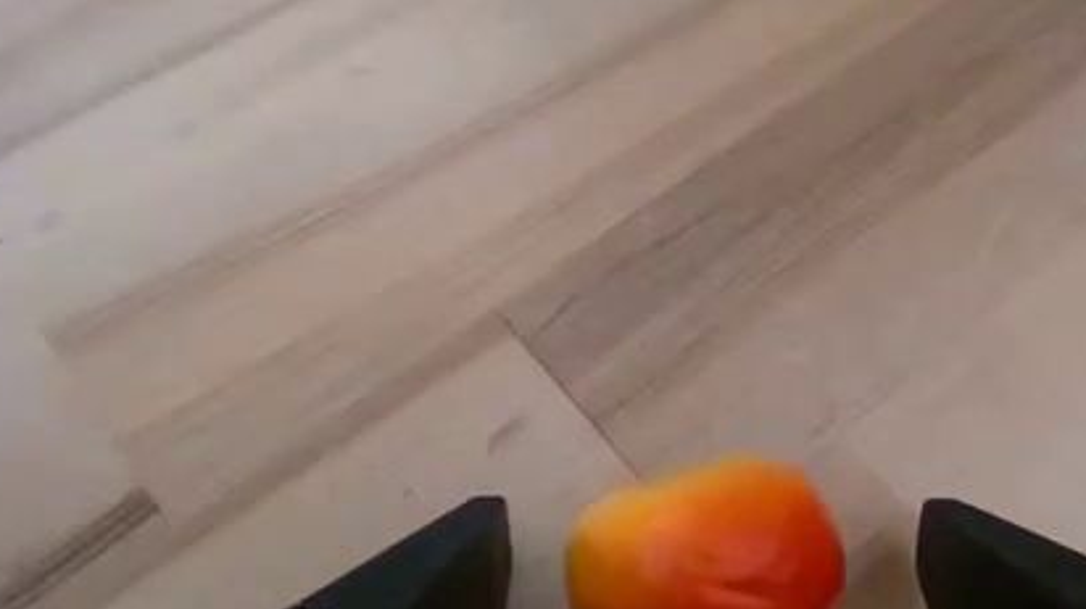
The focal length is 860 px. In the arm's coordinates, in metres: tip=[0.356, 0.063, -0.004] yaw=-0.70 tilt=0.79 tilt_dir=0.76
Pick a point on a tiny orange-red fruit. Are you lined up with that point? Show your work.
Tiny orange-red fruit: at (710, 602)
Spot straight below the gripper: (721, 545)
Gap right in the image ≈ -0.005 m
Gap up in the image ≈ -0.011 m
Image right, in the arm's axes = (cos(yaw), sin(yaw)) = (cos(-0.70), sin(-0.70)) = (0.765, -0.644)
Image up, in the arm's axes = (-sin(yaw), cos(yaw)) = (0.644, 0.765)
Move = gap right · image right + gap up · image up = -0.005 · (0.765, -0.644) + (-0.011) · (0.644, 0.765) = (-0.011, -0.005) m
New position = tip + move = (0.356, 0.063) + (-0.011, -0.005) = (0.345, 0.058) m
Length of the move = √((-0.011)² + (-0.005)²) = 0.012 m
Lined up (within 0.02 m)? 0.012 < 0.02, so yes
